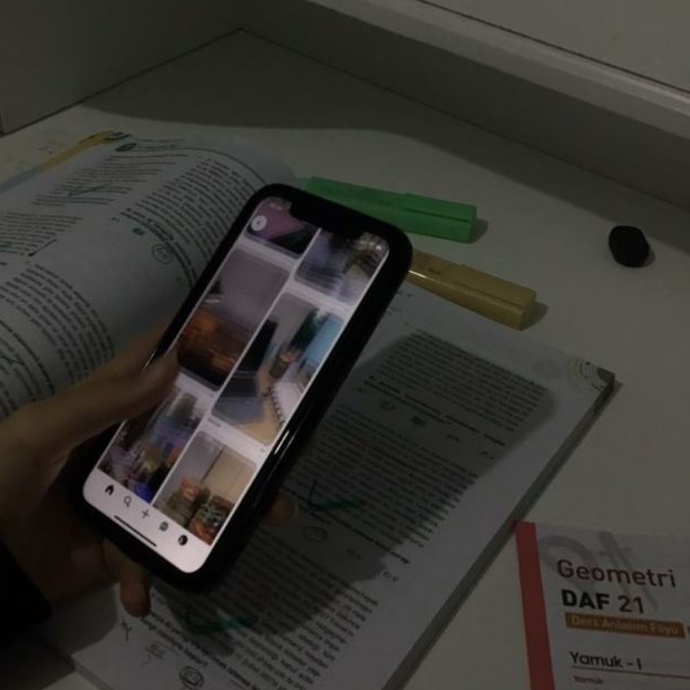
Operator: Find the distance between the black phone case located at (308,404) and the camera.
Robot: About 0.534 meters.
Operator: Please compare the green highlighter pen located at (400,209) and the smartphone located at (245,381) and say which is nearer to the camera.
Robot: The smartphone.
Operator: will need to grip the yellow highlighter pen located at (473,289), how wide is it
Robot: About 0.019 meters.
